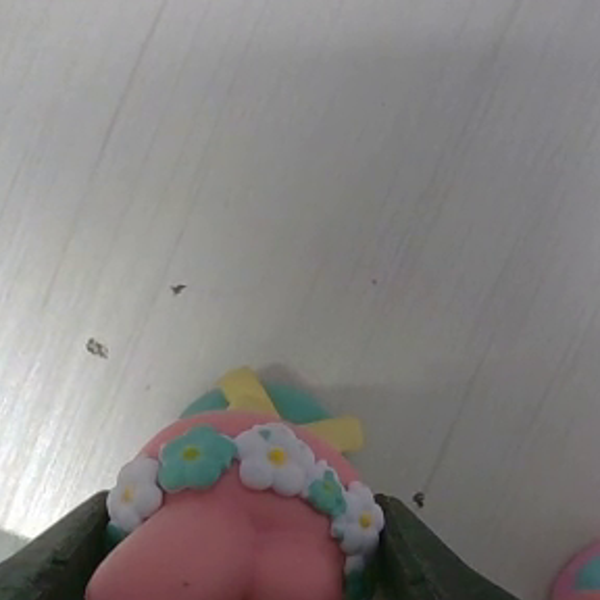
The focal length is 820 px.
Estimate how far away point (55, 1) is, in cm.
15.8
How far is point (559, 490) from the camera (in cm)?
17.6
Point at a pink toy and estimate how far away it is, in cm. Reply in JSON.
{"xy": [246, 523], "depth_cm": 11.5}
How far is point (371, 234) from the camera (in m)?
0.17
